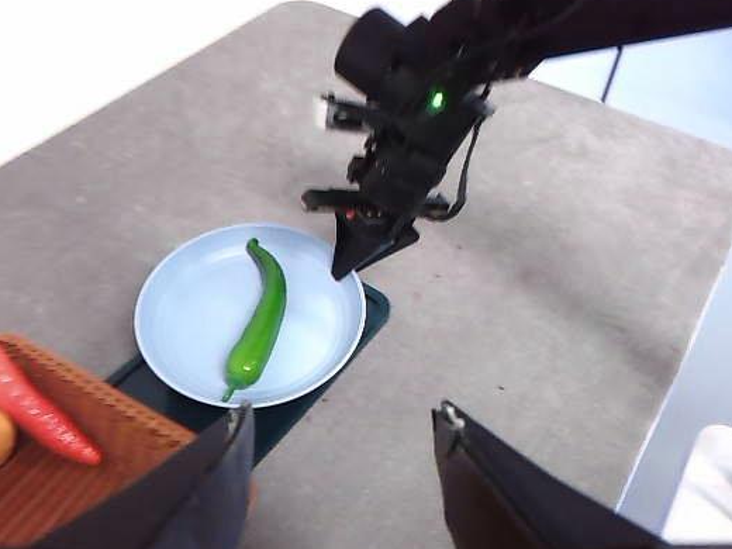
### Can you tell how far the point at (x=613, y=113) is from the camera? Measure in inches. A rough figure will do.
36 in

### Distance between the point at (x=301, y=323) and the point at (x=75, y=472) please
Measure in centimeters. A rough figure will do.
24 cm

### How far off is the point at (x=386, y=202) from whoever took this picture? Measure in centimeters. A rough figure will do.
50 cm

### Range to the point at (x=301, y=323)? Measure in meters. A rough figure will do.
0.62 m

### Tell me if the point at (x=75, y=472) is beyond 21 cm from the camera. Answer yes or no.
yes

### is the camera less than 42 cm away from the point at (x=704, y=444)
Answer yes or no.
no

